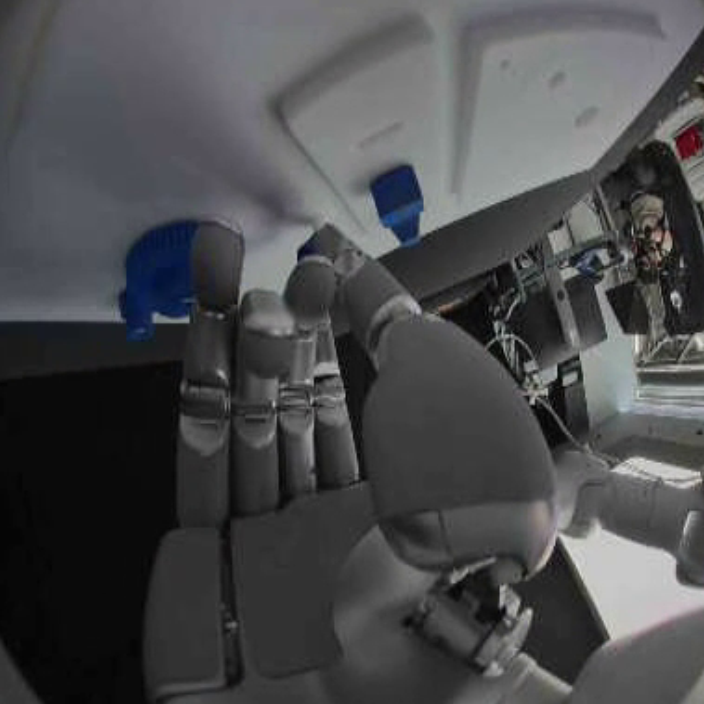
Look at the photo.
**The point at x=548, y=312 from the point at x=420, y=145, distance, in centimetres? Round it. Leave out the unit.**
130

**Is the point at x=420, y=145 located more distant from the camera compared to the point at x=378, y=236?**
no

**the point at x=314, y=194 or the point at x=461, y=119 nearer to camera**
point at x=461, y=119

**How far apart, point to point, are the point at x=439, y=199 and the point at x=478, y=246, in centimetres? Round it. Leave out the unit.**
20

**The point at x=548, y=312: how much farther than the point at x=478, y=246, in centimetres? Round it. Leave out the unit.**
67

